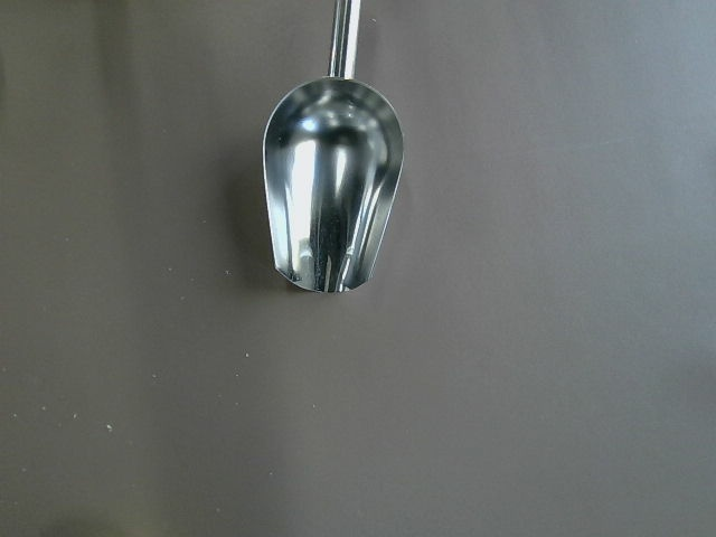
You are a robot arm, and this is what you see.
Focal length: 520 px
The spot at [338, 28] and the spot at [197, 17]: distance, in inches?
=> The segment joining the spot at [338, 28] and the spot at [197, 17] has a length of 5.2 in.
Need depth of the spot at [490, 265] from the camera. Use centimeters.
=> Relative to the camera, the spot at [490, 265] sits at a depth of 38.4 cm.
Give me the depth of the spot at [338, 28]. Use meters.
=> The camera sees the spot at [338, 28] at a depth of 0.352 m.
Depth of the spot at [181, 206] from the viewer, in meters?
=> Along the camera's viewing axis, the spot at [181, 206] is 0.393 m out.
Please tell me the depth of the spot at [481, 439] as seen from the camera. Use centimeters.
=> The spot at [481, 439] has a depth from the camera of 37.2 cm.
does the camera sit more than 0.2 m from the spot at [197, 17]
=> yep
